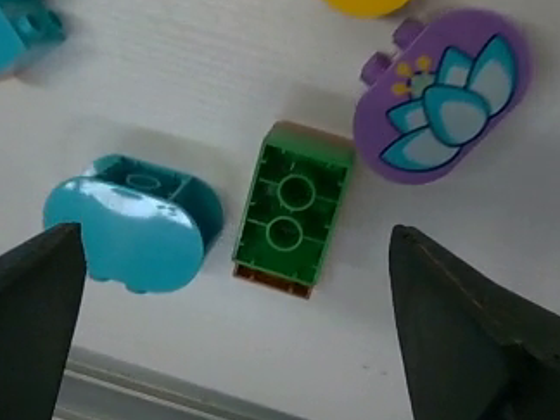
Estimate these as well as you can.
Input: Give the depth of the spot at pixel (63, 244) relative to the camera. [centimeters] Answer in JSON.
Output: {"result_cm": 13.3}
Input: From the camera's point of view, is the spot at pixel (184, 206) more than 40 centimetres away? Answer in JSON.
Output: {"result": false}
Input: What's the z-distance of the spot at pixel (353, 215) from the camera, in centimeters? Answer in JSON.
Output: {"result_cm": 26.6}
Input: What is the distance between the camera and the spot at pixel (296, 244), in centimeters? Answer in JSON.
Output: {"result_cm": 24.1}
Input: What distance is the spot at pixel (108, 18) from the camera at, in centimeters? Answer in JSON.
Output: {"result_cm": 25.3}
